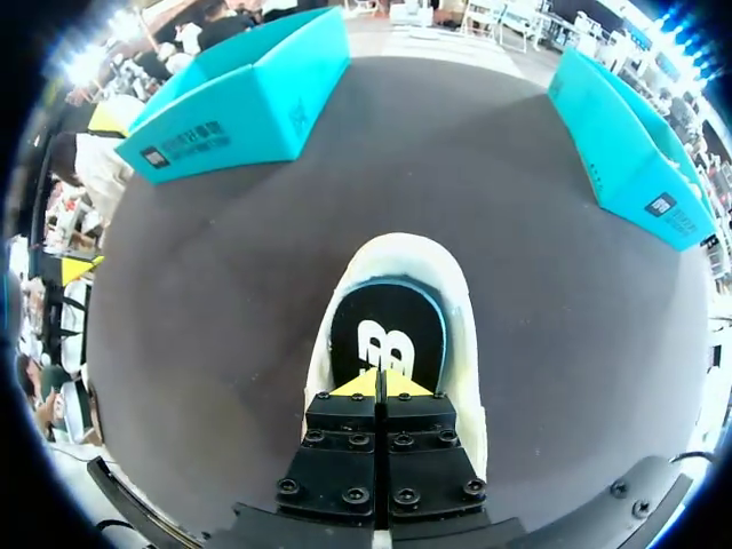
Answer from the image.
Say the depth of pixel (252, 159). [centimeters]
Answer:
25.1cm
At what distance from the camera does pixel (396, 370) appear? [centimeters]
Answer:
11.1cm
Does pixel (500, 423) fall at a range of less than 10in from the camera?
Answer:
Yes
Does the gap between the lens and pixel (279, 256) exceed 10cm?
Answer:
Yes
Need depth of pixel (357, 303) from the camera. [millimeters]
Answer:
112mm
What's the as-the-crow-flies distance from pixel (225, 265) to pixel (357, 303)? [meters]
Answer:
0.200m
